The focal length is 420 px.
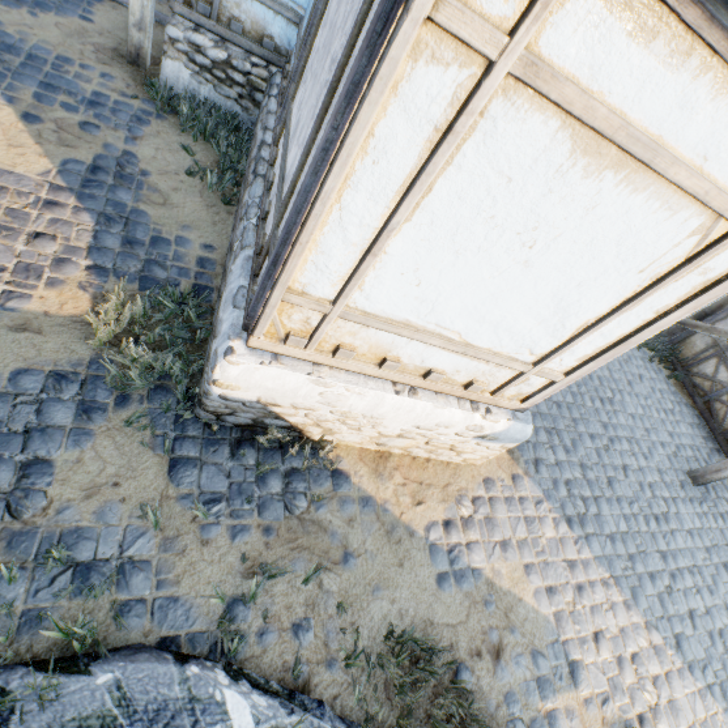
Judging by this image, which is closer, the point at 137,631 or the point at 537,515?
the point at 137,631

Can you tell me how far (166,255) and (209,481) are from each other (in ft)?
8.50

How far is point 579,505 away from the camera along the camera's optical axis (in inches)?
224

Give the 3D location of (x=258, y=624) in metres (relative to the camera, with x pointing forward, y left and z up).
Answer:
(3.28, 0.82, -2.02)

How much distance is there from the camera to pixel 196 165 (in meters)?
5.50

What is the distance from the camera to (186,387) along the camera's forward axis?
13.1 ft

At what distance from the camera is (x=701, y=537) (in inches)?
260

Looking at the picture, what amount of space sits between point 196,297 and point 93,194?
1.78m

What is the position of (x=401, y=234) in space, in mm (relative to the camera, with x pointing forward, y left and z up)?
(2532, -232, 790)

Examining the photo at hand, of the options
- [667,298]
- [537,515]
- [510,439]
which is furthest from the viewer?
[537,515]

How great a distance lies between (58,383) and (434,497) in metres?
3.76

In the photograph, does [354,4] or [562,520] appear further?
[562,520]

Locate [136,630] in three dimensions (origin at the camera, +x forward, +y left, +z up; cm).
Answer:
(293, 157, -184)

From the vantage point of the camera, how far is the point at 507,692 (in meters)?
3.92

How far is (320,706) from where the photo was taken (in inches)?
125

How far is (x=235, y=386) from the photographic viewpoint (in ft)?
11.1

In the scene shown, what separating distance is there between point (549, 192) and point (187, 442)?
11.1ft

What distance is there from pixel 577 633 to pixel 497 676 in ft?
4.16

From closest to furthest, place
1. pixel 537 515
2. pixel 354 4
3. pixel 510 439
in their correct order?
1. pixel 354 4
2. pixel 510 439
3. pixel 537 515

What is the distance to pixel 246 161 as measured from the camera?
19.7 feet

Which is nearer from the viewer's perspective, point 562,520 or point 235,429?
point 235,429

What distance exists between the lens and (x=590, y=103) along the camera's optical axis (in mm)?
1904

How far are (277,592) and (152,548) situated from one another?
41.2 inches
